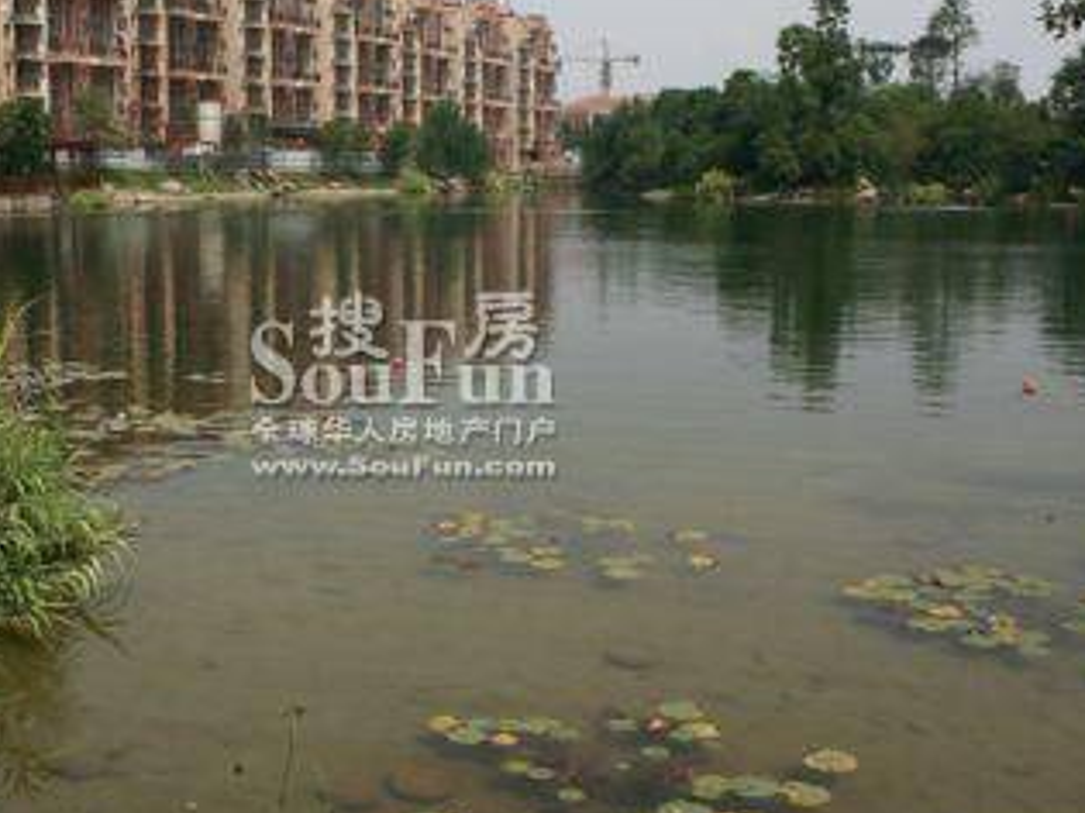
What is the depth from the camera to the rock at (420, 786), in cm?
525.4
